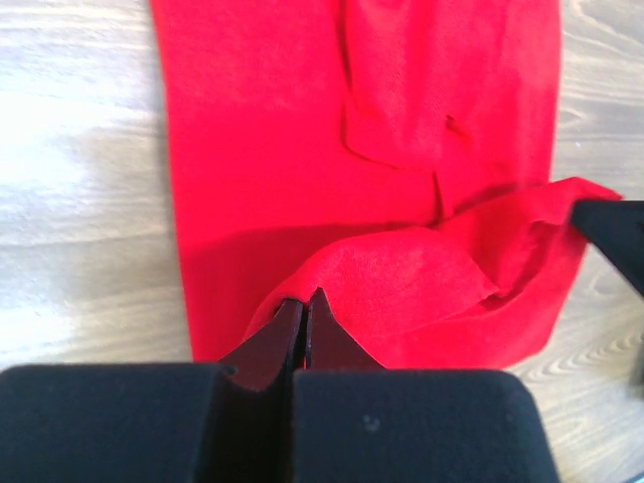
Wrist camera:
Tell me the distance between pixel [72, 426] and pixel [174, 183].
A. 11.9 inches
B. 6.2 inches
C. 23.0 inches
B
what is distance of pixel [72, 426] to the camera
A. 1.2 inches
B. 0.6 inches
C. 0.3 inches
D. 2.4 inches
A
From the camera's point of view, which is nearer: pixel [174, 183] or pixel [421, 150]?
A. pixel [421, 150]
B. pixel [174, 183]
B
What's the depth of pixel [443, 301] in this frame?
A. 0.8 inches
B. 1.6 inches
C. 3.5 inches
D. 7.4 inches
D
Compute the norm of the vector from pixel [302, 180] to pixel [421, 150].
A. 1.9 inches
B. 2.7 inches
B
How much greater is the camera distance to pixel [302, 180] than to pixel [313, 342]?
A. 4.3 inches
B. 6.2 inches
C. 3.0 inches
A
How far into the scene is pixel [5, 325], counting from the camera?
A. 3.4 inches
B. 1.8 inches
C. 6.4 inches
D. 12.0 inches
C
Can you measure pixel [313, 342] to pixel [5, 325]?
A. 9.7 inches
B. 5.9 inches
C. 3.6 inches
B
